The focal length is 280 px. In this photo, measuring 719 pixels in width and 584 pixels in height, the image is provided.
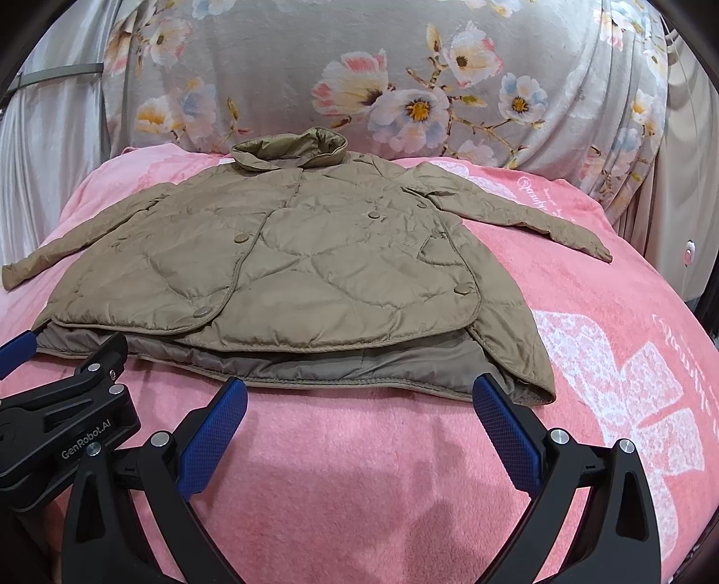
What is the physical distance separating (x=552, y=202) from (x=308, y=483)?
844 mm

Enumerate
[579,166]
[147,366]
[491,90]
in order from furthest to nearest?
[579,166] → [491,90] → [147,366]

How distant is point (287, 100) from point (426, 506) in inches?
30.32

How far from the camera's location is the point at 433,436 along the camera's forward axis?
14.9 cm

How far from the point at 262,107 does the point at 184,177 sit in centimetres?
26.4

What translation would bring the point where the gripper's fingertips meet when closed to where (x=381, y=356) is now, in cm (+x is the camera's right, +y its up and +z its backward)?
(1.1, 0.3, -3.7)

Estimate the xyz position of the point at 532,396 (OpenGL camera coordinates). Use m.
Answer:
(0.116, -0.065, -0.154)

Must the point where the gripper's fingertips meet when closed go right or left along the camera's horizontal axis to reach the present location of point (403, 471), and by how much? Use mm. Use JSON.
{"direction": "right", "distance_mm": 22}

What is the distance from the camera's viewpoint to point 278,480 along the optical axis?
0.411 feet

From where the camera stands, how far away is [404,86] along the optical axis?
1.711ft

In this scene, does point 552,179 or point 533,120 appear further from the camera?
point 552,179

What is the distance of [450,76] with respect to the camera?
0.502 meters

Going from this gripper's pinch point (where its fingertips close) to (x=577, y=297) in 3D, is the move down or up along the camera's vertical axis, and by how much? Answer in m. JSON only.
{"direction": "up", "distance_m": 0.041}

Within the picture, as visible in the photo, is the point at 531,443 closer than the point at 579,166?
Yes

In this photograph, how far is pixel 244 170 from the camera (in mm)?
495

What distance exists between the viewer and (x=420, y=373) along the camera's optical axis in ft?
0.517

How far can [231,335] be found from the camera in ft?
0.506

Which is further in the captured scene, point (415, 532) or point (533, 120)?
point (533, 120)

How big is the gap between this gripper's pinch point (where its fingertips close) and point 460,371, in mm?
67

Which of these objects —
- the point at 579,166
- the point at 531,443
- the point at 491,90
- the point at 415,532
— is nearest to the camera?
the point at 531,443

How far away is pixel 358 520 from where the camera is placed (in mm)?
112

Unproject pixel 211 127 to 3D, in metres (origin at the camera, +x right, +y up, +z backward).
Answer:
(-0.425, 0.492, -0.590)

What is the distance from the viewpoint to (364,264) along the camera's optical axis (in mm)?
216

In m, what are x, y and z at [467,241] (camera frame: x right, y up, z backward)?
(0.108, 0.060, -0.262)

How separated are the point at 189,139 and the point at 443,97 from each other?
28.86 inches

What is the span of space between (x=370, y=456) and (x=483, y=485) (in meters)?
0.070

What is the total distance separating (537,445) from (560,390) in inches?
6.04
